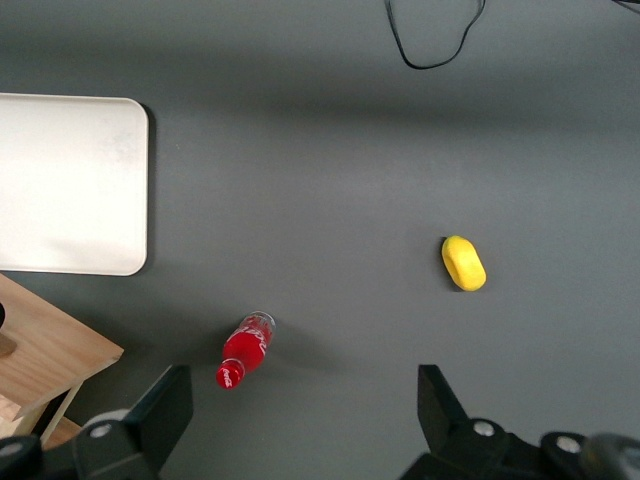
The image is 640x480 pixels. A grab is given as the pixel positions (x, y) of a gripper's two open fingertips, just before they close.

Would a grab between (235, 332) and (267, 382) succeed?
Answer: No

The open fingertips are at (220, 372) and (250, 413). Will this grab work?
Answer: No

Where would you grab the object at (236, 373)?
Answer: [[216, 356], [253, 377]]

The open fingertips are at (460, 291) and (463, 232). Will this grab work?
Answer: Yes

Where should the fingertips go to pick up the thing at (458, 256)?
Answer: [[446, 287], [474, 237]]

